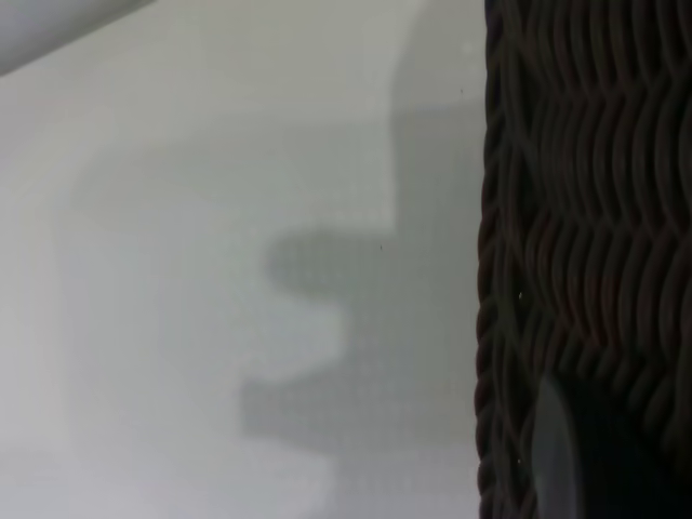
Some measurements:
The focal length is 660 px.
I need to know: is point (x=408, y=185) over 60 cm from the camera?
Answer: No
How far does point (x=154, y=168) lie from the point of view of this shot in centimeters? Just the number.
Answer: 33.9
So how far away from us is point (x=100, y=190) in this picture in centimeters? Just the number.
Answer: 33.9
Compute the depth of point (x=186, y=453) in camera coordinates. Give it in centimeters. Just the number.
Answer: 32.1
What's the distance to point (x=372, y=128) from the camera position in centimeters? Just the number.
Answer: 33.2
